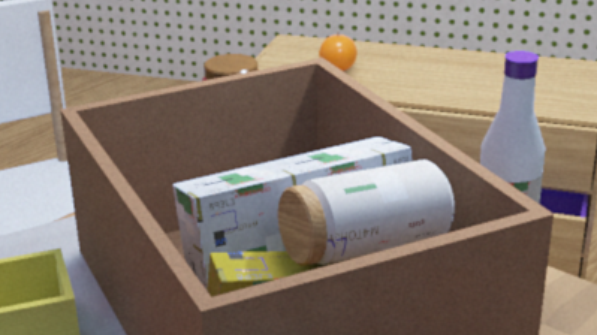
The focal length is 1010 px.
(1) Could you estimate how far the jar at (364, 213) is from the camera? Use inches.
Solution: The depth is 32.2 in.
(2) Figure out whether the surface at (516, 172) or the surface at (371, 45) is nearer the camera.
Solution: The surface at (516, 172) is closer to the camera.
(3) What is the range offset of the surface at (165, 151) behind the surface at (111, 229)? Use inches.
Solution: Just about 6.5 in.
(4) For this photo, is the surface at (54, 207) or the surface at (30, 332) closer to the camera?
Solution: The surface at (30, 332) is nearer.
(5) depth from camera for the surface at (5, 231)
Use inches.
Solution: About 80.0 in.
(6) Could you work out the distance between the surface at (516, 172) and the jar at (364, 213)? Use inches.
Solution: Estimated: 8.8 in.
